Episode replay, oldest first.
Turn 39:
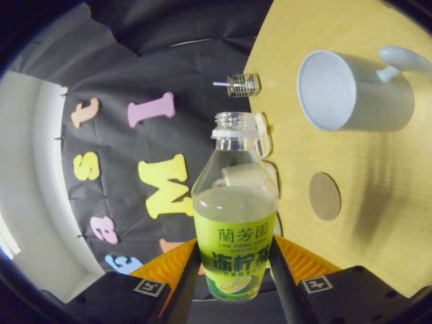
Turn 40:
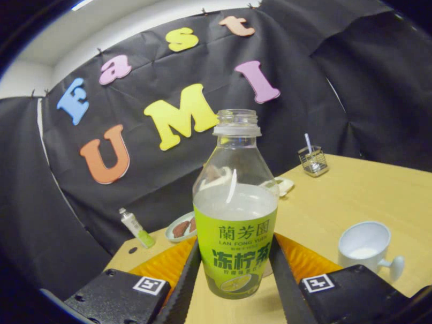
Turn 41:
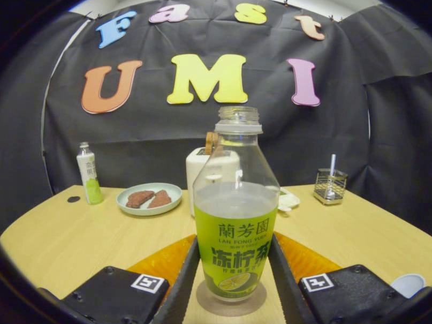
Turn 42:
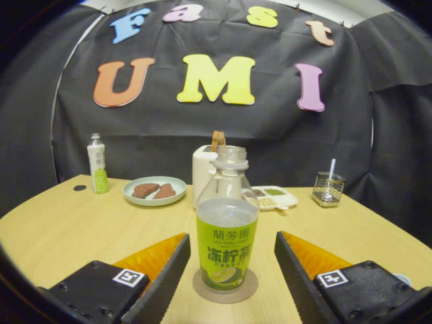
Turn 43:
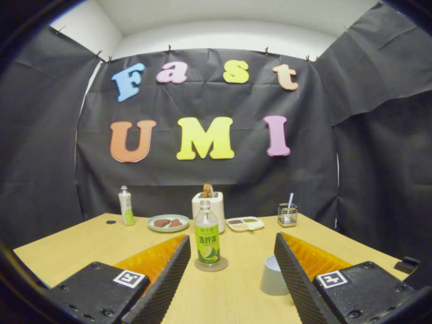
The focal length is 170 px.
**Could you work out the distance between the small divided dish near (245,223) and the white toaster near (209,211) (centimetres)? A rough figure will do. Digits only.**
36

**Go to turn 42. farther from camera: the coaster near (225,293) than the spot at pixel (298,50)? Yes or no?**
No

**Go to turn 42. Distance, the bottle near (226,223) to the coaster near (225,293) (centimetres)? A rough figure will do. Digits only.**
14

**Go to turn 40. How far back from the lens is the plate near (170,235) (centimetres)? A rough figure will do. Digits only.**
60

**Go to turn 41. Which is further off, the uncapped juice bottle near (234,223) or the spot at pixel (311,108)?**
spot at pixel (311,108)

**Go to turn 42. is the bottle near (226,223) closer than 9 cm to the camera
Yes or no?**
No

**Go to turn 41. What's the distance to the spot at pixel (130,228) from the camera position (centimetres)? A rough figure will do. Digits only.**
33

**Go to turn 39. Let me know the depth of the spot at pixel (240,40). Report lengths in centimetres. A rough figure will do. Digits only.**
74

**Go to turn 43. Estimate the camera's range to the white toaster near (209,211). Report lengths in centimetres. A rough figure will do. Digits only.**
43

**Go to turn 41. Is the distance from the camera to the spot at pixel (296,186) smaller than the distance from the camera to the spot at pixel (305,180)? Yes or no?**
Yes

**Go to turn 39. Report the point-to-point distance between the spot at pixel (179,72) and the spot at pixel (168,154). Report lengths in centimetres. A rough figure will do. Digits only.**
52

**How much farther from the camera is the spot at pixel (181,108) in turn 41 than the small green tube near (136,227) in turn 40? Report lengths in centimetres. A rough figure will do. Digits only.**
10

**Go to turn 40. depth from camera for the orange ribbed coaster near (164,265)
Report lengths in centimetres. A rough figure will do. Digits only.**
9

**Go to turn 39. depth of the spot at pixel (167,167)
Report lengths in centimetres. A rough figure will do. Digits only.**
85

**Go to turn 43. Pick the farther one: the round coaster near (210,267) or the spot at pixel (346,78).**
spot at pixel (346,78)

